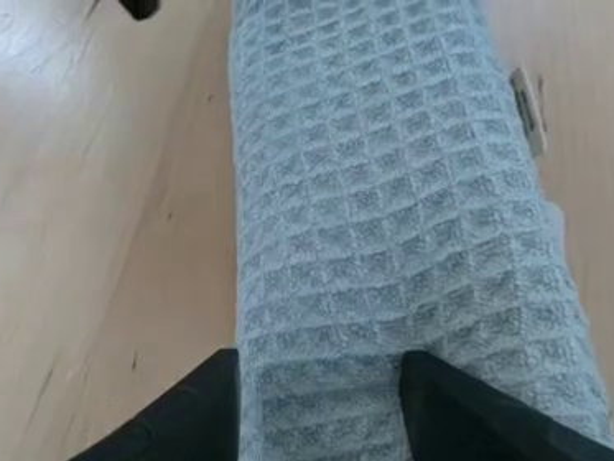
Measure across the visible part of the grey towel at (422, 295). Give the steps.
Physical span ≈ 7.0 cm
Edge pixels: (240, 296), (577, 295)
Apparent span = √((577 - 240)² + (296 - 295)²) = 337 px
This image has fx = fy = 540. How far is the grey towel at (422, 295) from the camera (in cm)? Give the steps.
Depth = focal length × physical span / apparent span = 540 × 7.0 / 337 = 11.2 cm
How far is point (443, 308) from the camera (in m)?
0.110
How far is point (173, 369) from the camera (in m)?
0.139
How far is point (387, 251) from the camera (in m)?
0.118
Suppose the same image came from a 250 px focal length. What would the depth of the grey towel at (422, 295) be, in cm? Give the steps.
Depth = focal length × physical span / apparent span = 250 × 7.0 / 337 = 5.2 cm
